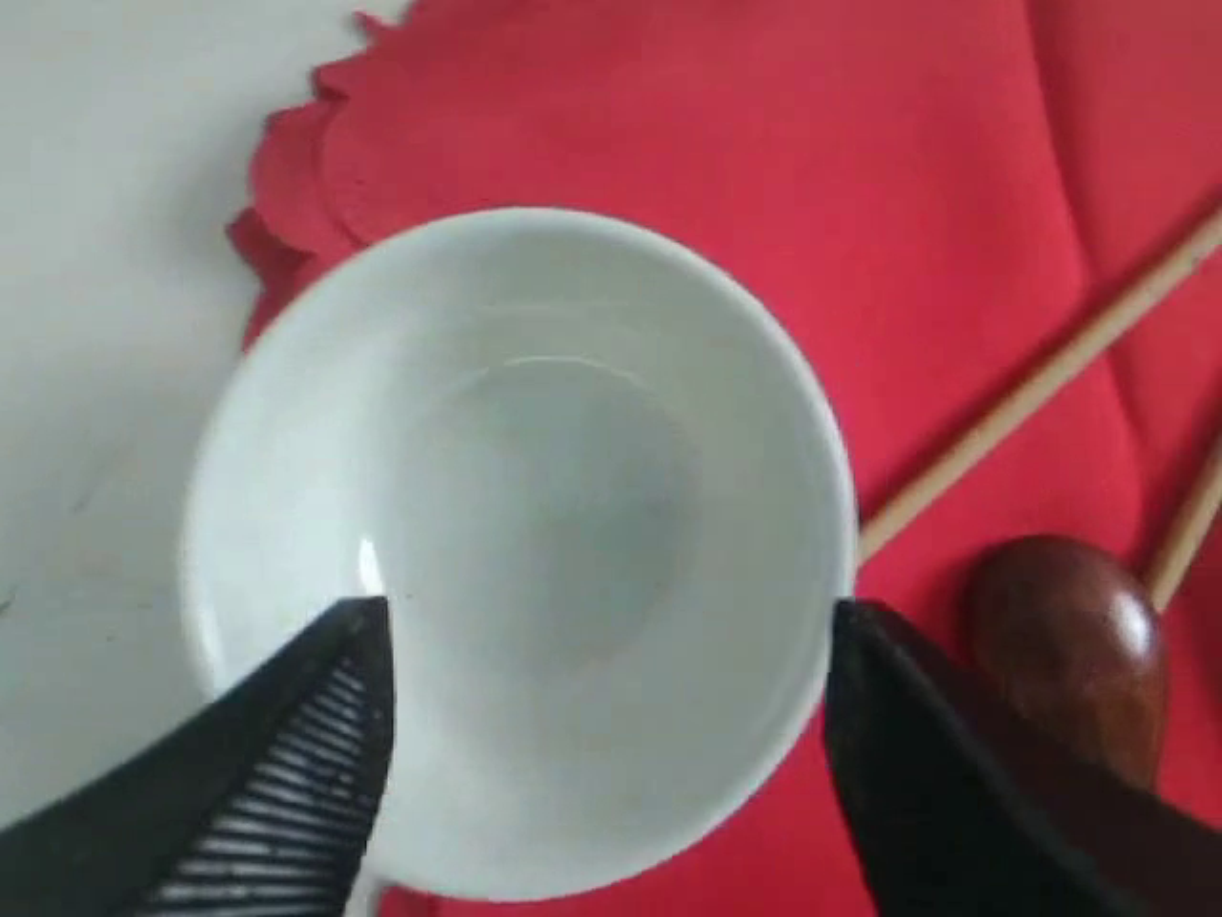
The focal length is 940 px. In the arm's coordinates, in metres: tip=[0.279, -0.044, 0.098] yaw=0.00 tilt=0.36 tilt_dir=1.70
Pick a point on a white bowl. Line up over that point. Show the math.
White bowl: pixel (518, 497)
Where the gripper would land: (636, 547)
Offset right in the picture: about -0.029 m
Offset up in the picture: about 0.011 m
Picture right, in the arm's axes = (cos(yaw), sin(yaw)) = (cos(0.00), sin(0.00)) = (1.000, 0.000)
Picture up, in the arm's axes = (-sin(yaw), cos(yaw)) = (0.000, 1.000)
Move = offset right * picture right + offset up * picture up = -0.029 * (1.000, 0.000) + 0.011 * (0.000, 1.000) = (-0.029, 0.011) m
New position = tip + move = (0.279, -0.044) + (-0.029, 0.011) = (0.250, -0.033) m
Distance to move = sqrt((-0.029)^2 + 0.011^2) = 0.031 m
Lined up before the move (within 0.02 m)? 0.031 >= 0.02, so no
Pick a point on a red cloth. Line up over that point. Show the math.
Red cloth: pixel (764, 191)
Where the gripper would land: (636, 547)
Offset right in the picture: about 0.031 m
Offset up in the picture: about 0.087 m
Picture right, in the arm's axes = (cos(yaw), sin(yaw)) = (cos(0.00), sin(0.00)) = (1.000, 0.000)
Picture up, in the arm's axes = (-sin(yaw), cos(yaw)) = (0.000, 1.000)
Move = offset right * picture right + offset up * picture up = 0.031 * (1.000, 0.000) + 0.087 * (0.000, 1.000) = (0.031, 0.087) m
New position = tip + move = (0.279, -0.044) + (0.031, 0.087) = (0.310, 0.043) m
Distance to move = sqrt(0.031^2 + 0.087^2) = 0.092 m
Lined up before the move (within 0.02 m)? 0.092 >= 0.02, so no
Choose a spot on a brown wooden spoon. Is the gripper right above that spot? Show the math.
Brown wooden spoon: pixel (1070, 652)
Where the gripper would land: (636, 547)
Offset right in the picture: about 0.095 m
Offset up in the picture: about -0.020 m
Picture right, in the arm's axes = (cos(yaw), sin(yaw)) = (cos(0.00), sin(0.00)) = (1.000, 0.000)
Picture up, in the arm's axes = (-sin(yaw), cos(yaw)) = (0.000, 1.000)
Move = offset right * picture right + offset up * picture up = 0.095 * (1.000, 0.000) + (-0.020) * (0.000, 1.000) = (0.095, -0.020) m
New position = tip + move = (0.279, -0.044) + (0.095, -0.020) = (0.374, -0.064) m
Distance to move = sqrt(0.095^2 + (-0.020)^2) = 0.097 m
Lined up (within 0.02 m)? 0.097 >= 0.02, so no
